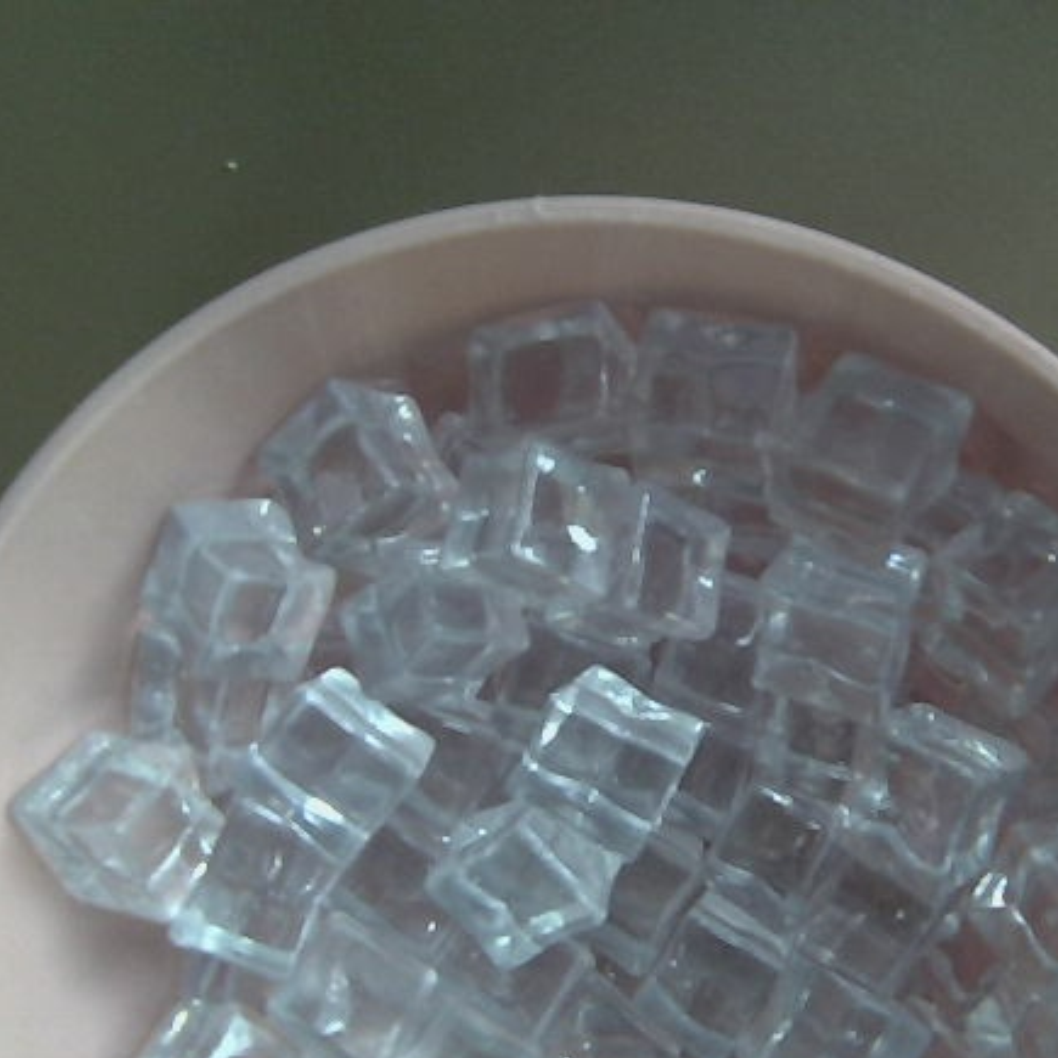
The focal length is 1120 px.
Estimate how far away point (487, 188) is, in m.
0.245
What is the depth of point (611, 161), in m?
0.243
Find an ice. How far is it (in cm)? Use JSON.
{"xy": [117, 815], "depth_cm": 17.9}
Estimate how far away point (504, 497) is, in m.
0.172
